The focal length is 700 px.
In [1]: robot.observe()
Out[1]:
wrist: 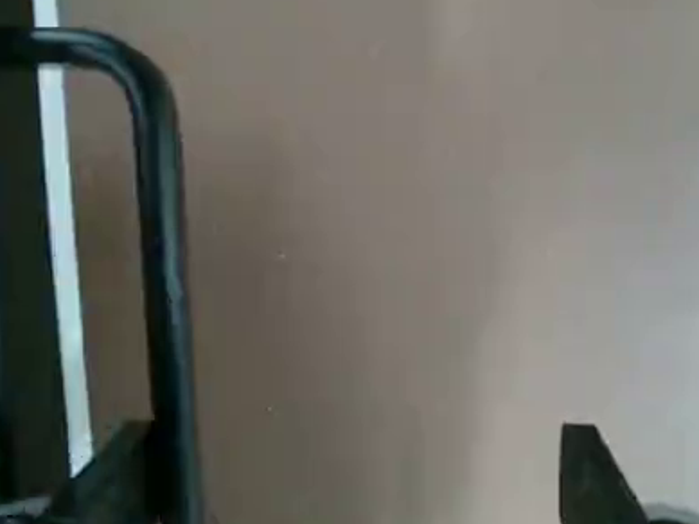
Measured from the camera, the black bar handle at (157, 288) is 4.9 inches away.
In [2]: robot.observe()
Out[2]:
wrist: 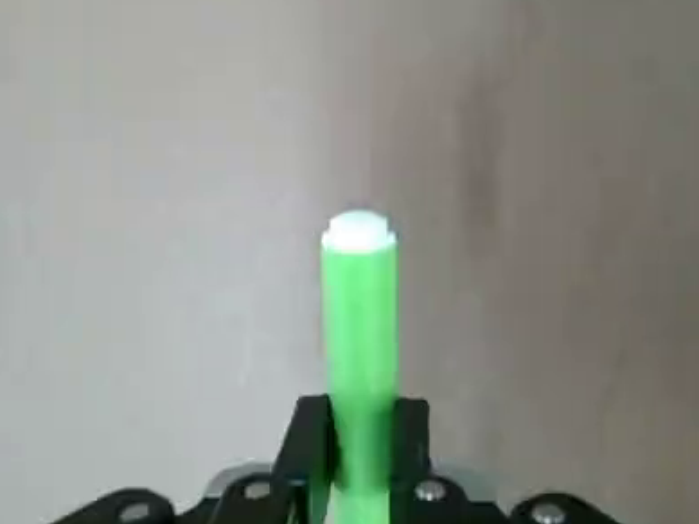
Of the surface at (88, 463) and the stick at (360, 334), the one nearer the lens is the stick at (360, 334).
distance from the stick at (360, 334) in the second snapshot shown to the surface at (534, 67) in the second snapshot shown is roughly 7.7 inches
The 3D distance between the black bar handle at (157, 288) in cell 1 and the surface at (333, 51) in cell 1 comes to 7.0 inches.
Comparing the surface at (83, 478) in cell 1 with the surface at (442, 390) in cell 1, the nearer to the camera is the surface at (83, 478) in cell 1.
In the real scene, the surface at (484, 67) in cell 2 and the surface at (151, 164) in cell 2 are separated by 6.2 inches, point to point.
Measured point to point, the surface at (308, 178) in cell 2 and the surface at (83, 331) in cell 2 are 5.3 inches apart.
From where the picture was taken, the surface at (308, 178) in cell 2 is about 12.6 inches away.
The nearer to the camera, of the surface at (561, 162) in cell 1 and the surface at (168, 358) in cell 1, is the surface at (168, 358) in cell 1.
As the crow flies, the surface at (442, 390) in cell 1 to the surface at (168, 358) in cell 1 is 7.5 inches.
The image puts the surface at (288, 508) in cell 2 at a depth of 4.4 inches.
